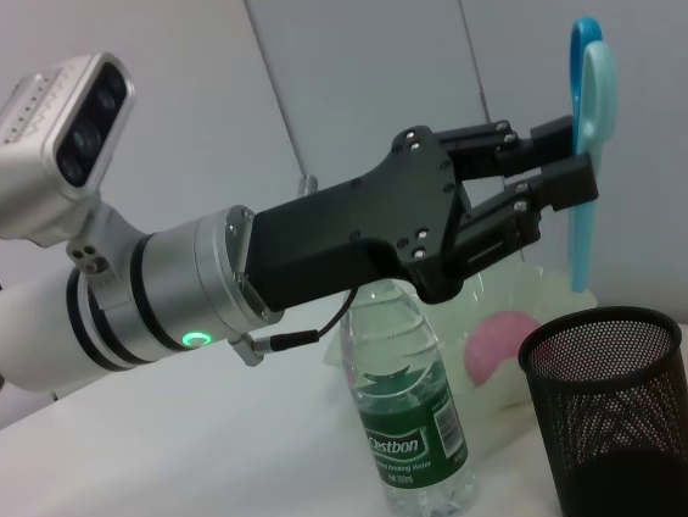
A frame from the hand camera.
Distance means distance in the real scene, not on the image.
point [541, 62] ↔ point [443, 189] distance:
34 centimeters
depth of point [660, 51]:
51 centimeters
extra camera distance point [306, 14] compared to point [443, 189]:
54 centimeters
depth reading for point [154, 409]:
75 centimeters
distant one of point [88, 287], point [541, 62]:
Point [541, 62]
distance point [660, 51] to point [306, 14]:
45 centimeters
sensor-to-point [212, 260] distance:
34 centimeters
3D distance between point [154, 409] and point [212, 260]:
46 centimeters
